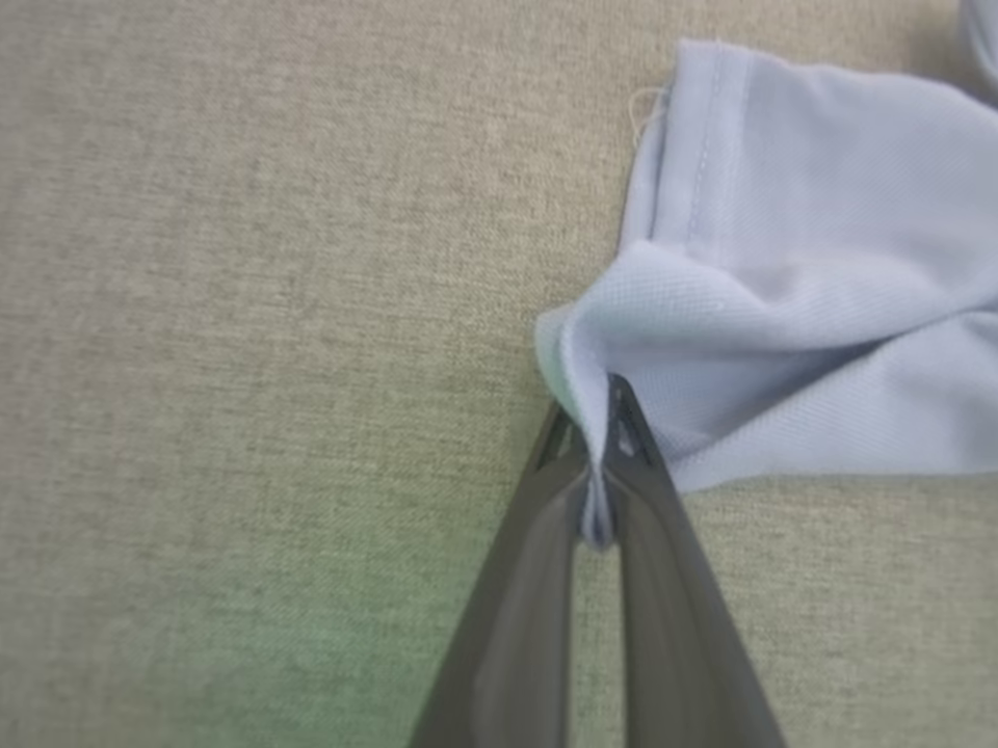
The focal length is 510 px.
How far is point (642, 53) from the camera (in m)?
0.131
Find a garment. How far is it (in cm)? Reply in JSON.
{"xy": [916, 289], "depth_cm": 10.2}
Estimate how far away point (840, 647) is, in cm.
10.7
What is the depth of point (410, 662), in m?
0.096
